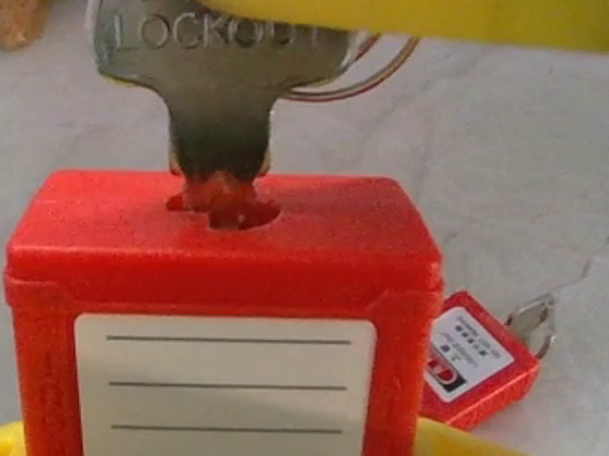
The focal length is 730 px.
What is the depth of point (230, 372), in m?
0.064
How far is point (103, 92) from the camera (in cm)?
40.2
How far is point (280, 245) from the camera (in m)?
0.062
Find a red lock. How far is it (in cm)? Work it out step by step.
Location: (225, 379)
Edges: (23, 393), (419, 402)
Size in the image = √((419 - 23)² + (402 - 393)²) = 396 px
Actual size ≈ 3.6 cm
Distance = focal length · actual size / size in the image = 730 · 3.6 / 396 = 6.6 cm
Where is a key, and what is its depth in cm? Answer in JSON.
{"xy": [219, 67], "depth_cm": 6.4}
